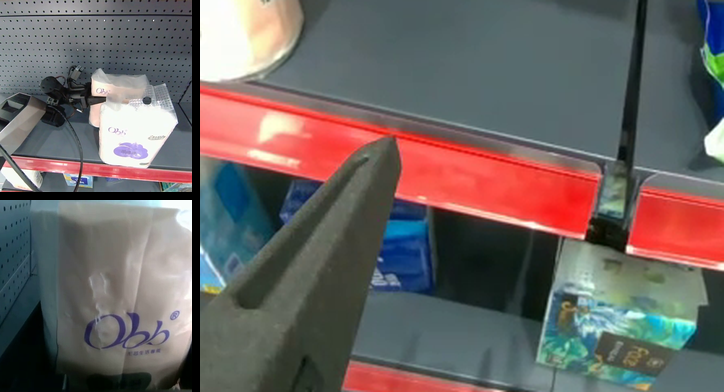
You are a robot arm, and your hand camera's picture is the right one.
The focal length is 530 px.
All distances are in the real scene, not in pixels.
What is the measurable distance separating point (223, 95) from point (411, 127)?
0.340ft

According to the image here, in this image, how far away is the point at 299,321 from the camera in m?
0.08

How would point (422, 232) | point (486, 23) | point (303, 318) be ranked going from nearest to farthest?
point (303, 318), point (486, 23), point (422, 232)

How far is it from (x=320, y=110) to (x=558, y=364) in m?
0.42

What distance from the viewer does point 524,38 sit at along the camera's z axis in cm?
33.2

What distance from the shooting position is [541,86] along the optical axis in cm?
30.7

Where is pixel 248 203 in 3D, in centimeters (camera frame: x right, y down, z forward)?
(-23.7, 0.7, 65.1)

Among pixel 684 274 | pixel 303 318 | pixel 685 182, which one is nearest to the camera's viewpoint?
pixel 303 318

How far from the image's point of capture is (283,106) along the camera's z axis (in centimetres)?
30.7

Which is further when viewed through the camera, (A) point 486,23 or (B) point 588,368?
(B) point 588,368

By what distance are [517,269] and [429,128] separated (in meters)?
0.42

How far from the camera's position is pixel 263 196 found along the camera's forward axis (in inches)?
26.86

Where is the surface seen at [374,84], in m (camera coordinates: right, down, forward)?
(-0.048, -0.063, 0.309)

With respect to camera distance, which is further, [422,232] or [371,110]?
[422,232]

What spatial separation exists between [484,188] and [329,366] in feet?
0.67

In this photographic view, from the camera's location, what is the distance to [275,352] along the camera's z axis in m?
0.08

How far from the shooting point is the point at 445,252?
70.0 centimetres

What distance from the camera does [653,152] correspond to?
280 mm

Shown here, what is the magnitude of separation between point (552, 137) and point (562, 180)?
0.085ft

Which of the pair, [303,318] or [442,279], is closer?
[303,318]

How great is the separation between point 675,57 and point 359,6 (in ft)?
0.68

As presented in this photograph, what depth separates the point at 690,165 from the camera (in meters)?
0.27

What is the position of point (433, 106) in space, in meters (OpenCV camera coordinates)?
(-0.015, -0.050, 0.299)
